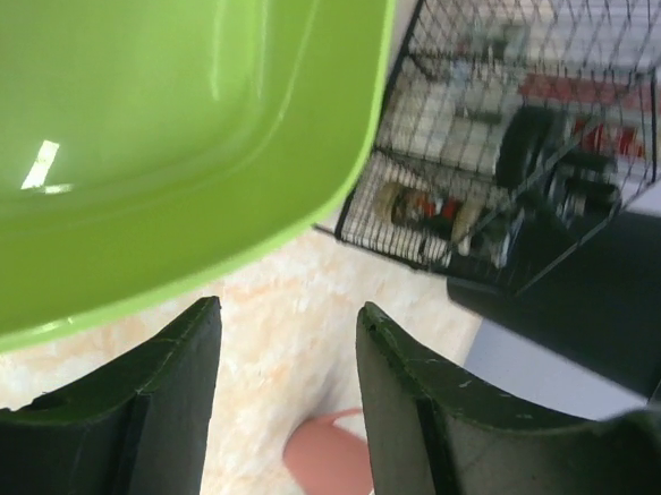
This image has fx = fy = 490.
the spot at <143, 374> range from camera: 85 mm
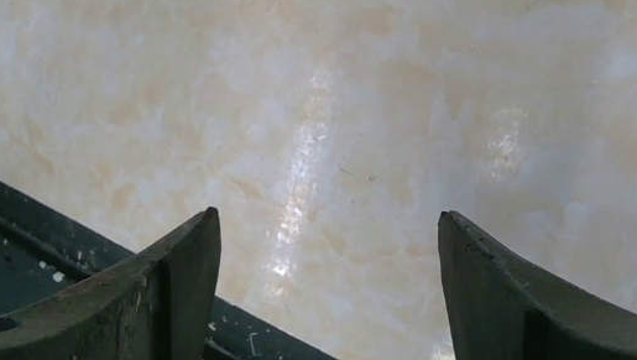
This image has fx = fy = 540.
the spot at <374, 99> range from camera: 258 mm
